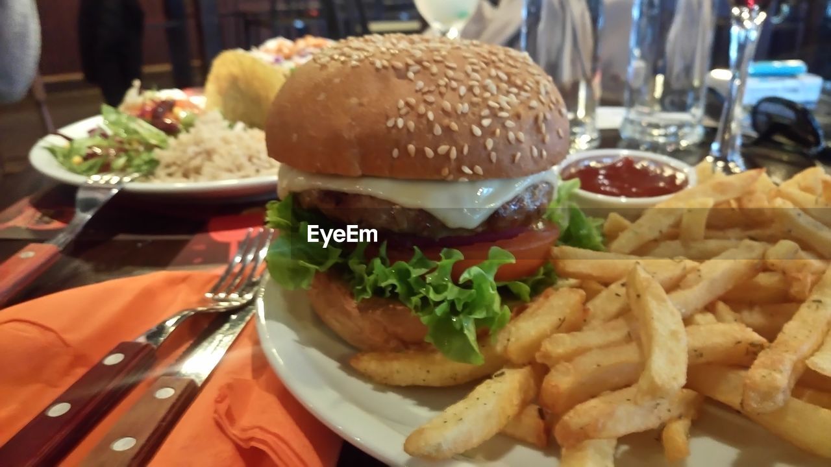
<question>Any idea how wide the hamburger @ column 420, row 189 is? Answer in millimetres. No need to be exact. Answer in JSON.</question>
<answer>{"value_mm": 116}</answer>
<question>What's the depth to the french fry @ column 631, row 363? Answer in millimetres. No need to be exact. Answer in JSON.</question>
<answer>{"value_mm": 238}</answer>
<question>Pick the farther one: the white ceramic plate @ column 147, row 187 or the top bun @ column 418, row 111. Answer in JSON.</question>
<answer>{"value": "white ceramic plate"}</answer>
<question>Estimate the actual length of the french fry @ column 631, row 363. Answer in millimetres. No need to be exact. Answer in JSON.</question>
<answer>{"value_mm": 72}</answer>
